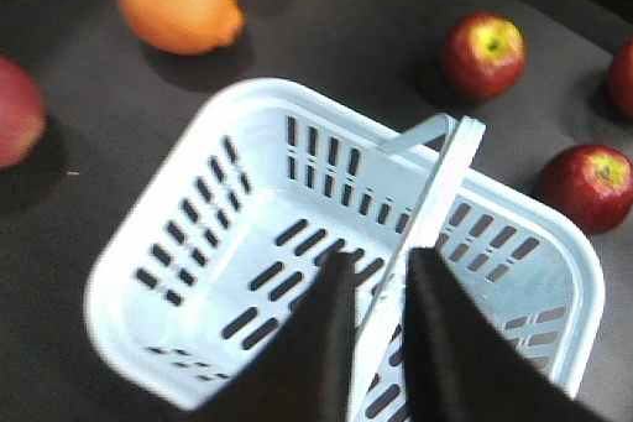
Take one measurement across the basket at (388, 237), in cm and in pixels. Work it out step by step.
Actual span ≈ 28.3 cm
Opposite edges: (105, 247), (579, 231)
Span in the image = sqrt((579 - 105)^2 + (247 - 231)^2) = 474 px
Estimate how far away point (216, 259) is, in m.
0.488
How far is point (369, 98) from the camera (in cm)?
58.3
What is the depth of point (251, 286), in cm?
49.5
